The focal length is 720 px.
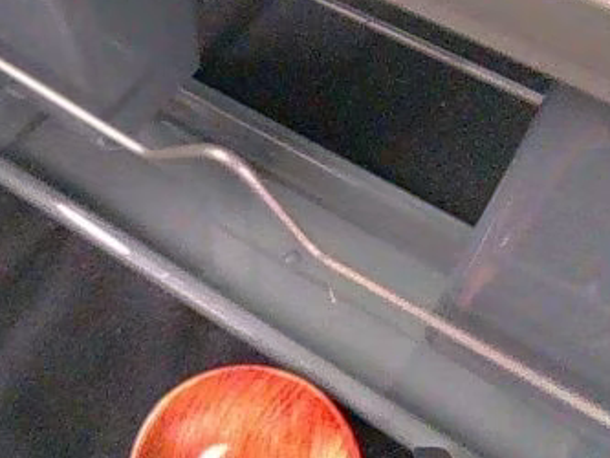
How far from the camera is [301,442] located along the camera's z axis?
18.8 cm

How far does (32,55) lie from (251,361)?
0.110 meters

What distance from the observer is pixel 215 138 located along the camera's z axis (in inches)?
9.90

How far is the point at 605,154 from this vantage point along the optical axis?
0.099m

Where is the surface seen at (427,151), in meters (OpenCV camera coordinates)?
(0.043, -0.028, 0.264)

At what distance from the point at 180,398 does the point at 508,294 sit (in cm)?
8.9

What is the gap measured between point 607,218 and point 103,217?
0.167 meters

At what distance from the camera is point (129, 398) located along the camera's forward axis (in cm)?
21.5

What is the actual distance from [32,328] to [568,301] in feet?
0.526

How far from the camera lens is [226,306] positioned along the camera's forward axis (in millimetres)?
209

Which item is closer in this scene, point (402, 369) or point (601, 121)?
point (601, 121)

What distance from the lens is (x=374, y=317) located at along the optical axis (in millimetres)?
225

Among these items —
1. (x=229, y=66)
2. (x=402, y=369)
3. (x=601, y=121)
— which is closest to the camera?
(x=601, y=121)

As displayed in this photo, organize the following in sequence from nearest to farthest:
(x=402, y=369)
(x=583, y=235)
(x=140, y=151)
(x=583, y=235)
(x=140, y=151)
(x=402, y=369)

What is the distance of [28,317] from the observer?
22.2 centimetres

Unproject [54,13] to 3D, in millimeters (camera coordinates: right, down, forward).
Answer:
(-55, -48, 153)

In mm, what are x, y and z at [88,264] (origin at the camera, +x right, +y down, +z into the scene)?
(-71, 12, 231)

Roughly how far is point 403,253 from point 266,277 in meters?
0.046

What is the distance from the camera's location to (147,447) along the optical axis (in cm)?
18.3

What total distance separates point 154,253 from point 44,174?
0.055m

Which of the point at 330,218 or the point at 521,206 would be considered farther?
the point at 330,218

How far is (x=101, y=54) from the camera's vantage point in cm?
16.9

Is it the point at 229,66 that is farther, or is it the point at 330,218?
the point at 229,66
